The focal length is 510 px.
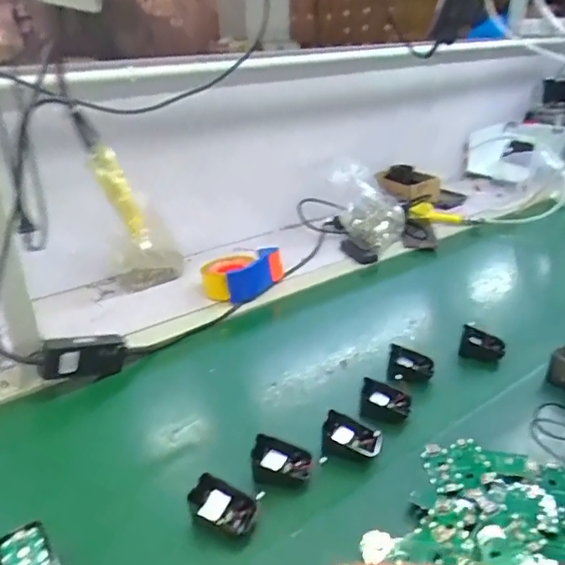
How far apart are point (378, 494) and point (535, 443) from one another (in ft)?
0.693

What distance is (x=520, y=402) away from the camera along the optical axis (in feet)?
2.211

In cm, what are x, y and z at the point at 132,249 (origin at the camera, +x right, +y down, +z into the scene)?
(-28.2, -6.2, 96.0)

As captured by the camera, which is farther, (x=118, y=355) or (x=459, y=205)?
(x=459, y=205)

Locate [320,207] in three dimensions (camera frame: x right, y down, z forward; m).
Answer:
(0.098, -0.192, 1.303)

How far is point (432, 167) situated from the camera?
1.884 metres

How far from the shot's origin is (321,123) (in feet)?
5.170

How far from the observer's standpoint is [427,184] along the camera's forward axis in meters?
1.336

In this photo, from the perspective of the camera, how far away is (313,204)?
4.291 ft

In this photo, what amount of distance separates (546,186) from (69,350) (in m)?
1.342

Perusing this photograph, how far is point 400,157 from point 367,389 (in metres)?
1.318

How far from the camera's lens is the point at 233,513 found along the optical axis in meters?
0.521

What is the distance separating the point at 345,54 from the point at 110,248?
2.545ft

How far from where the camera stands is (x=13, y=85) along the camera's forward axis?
78.2cm

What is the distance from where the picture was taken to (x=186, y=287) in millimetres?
1050

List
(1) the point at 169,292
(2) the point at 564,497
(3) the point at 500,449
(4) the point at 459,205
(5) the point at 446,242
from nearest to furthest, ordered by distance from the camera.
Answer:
(2) the point at 564,497 → (3) the point at 500,449 → (1) the point at 169,292 → (5) the point at 446,242 → (4) the point at 459,205

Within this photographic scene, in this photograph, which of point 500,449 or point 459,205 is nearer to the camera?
point 500,449

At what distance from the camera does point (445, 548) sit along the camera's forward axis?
46.8cm

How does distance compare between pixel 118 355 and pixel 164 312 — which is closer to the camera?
pixel 118 355

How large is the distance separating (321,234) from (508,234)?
0.457 m

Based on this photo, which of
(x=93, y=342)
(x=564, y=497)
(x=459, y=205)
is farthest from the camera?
(x=459, y=205)

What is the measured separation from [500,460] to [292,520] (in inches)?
9.65

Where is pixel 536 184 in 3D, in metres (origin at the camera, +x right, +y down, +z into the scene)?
(0.737, -0.283, 1.474)
